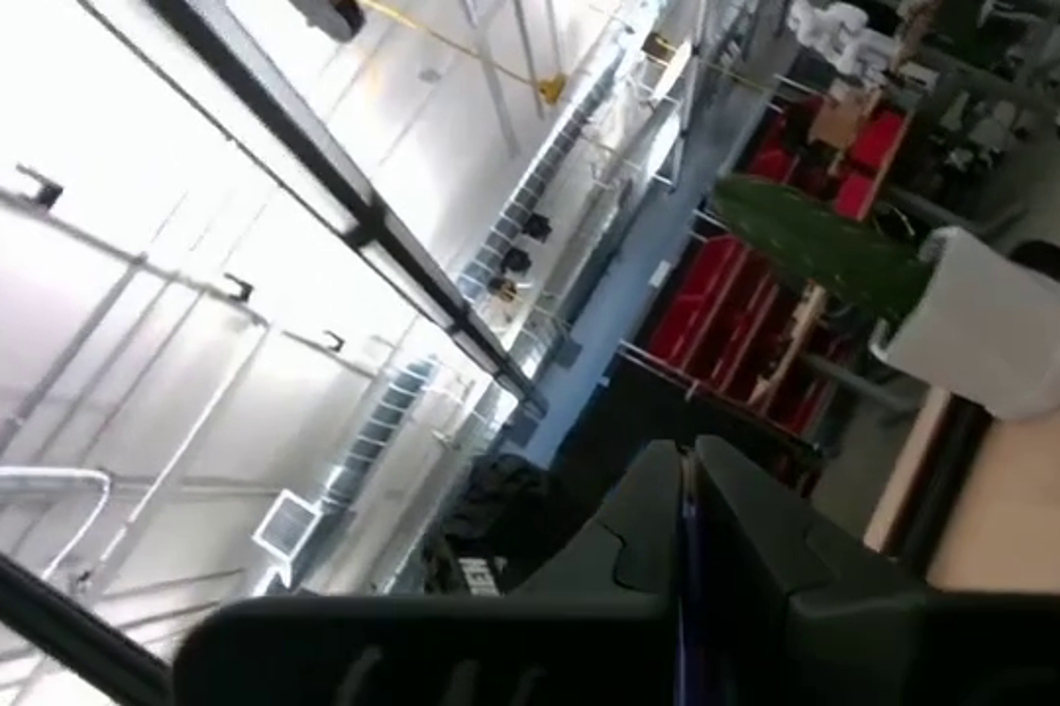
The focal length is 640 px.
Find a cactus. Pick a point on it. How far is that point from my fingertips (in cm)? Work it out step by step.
Where the fingertips would meet: at (677, 465), depth ≈ 10.9 cm
Cactus: at (833, 252), depth ≈ 55.3 cm
Ahead = object depth − fingertip depth = 55.3 − 10.9 = 44.4 cm
Right of the fingertips ≈ 17.9 cm
Down from the fingertips ≈ -11.0 cm
Total distance = √(ahead² + right² + down²) = √(44.4² + 17.9² + (-11.0)²) = 49.1 cm
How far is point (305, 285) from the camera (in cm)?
288.3
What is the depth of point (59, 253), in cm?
186.1
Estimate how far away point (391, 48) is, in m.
2.606
